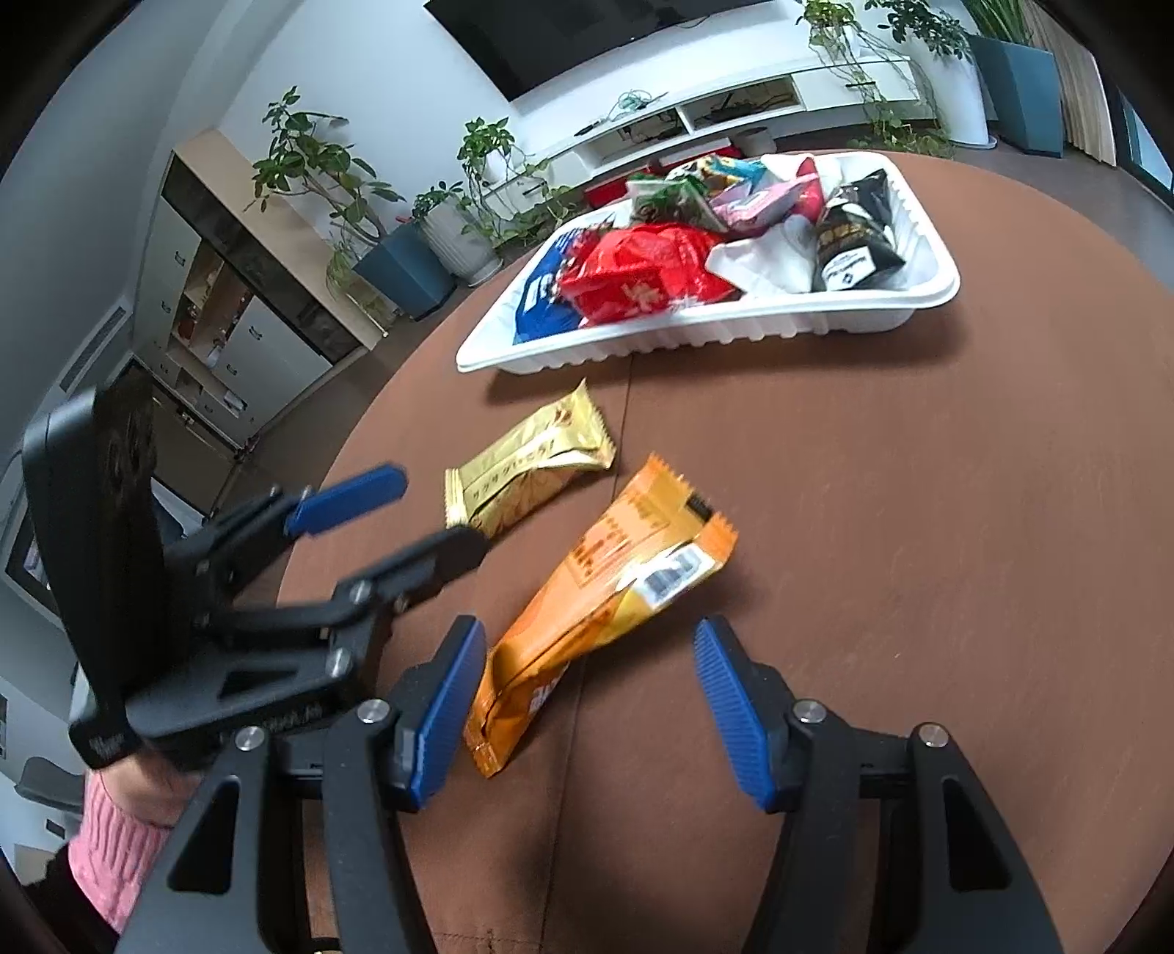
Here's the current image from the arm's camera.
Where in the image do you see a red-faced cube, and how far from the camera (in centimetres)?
not in frame
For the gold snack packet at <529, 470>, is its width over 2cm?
yes
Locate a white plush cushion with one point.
not in this picture
